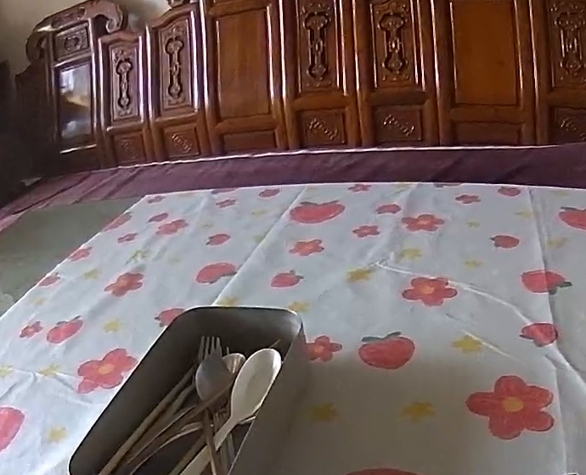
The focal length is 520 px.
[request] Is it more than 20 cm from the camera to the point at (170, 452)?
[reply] Yes
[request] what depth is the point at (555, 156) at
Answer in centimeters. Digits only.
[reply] 117.4
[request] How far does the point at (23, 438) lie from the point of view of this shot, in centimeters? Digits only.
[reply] 41.8
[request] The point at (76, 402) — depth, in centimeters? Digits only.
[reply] 45.6
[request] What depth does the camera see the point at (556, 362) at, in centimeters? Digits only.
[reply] 39.5
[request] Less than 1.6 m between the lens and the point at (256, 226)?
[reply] Yes
